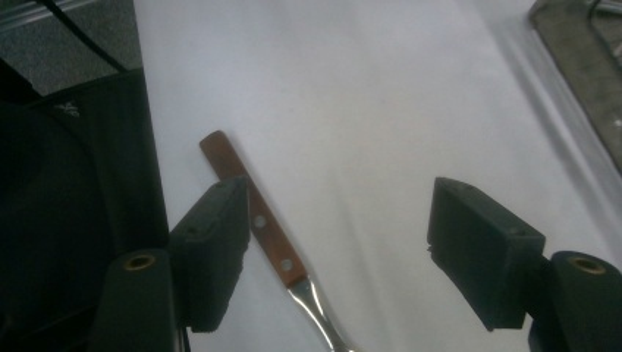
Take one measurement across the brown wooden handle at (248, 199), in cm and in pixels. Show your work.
Real size ≈ 9.7 cm
Edges: (209, 135), (298, 280)
Apparent size = √((298 − 209)² + (280 − 135)²) = 170 px
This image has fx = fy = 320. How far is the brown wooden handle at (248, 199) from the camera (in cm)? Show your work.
Depth = focal length × real size ÷ apparent size = 320 × 9.7 ÷ 170 = 18.3 cm
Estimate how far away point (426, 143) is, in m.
0.186
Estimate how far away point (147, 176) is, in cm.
26.1
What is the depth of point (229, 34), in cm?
21.7
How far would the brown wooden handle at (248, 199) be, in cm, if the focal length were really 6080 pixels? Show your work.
Depth = focal length × real size ÷ apparent size = 6080 × 9.7 ÷ 170 = 346.9 cm
